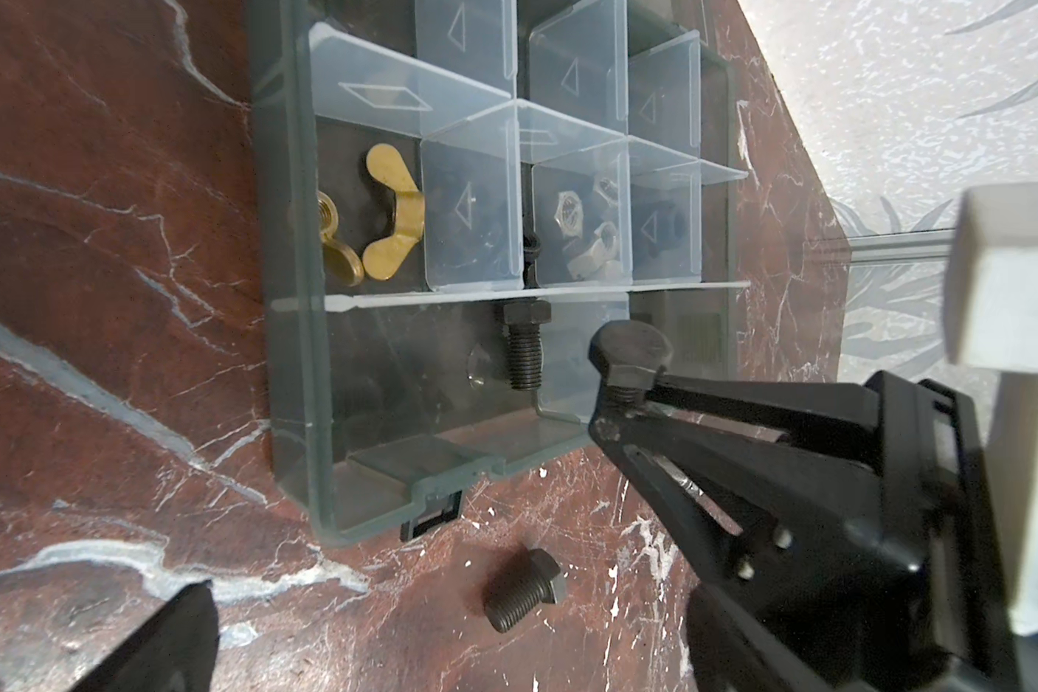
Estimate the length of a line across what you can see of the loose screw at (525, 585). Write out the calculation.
Real size: about 4.3 cm
Opposite edges: (484, 609), (560, 567)
Size in pixels = sqrt((560 - 484)^2 + (609 - 567)^2) = 87 px
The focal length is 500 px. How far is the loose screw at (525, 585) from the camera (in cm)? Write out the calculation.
Depth = focal length * real size / size in pixels = 500 * 4.3 / 87 = 24.7 cm
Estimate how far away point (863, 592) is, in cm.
13.4
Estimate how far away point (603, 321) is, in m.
0.235
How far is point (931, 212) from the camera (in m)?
0.685
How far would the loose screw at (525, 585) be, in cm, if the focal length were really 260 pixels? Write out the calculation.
Depth = focal length * real size / size in pixels = 260 * 4.3 / 87 = 12.9 cm
